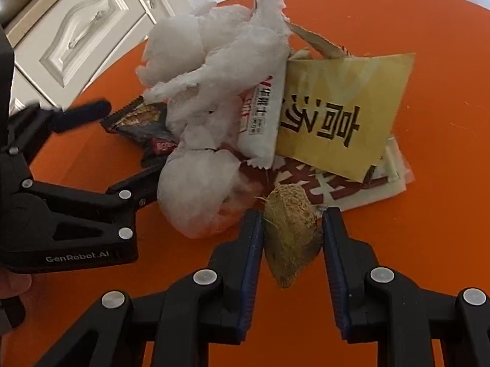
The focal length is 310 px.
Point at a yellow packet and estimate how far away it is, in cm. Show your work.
Position in the image: (342, 104)
Edges: (316, 167), (352, 56)
Apparent size = √((352 - 316)² + (167 - 56)²) = 117 px
Physical size ≈ 6.4 cm
Distance = focal length · physical size / apparent size = 310 · 6.4 / 117 = 17.0 cm
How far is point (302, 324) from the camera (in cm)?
12.6
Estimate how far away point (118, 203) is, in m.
0.14
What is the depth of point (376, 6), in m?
0.25
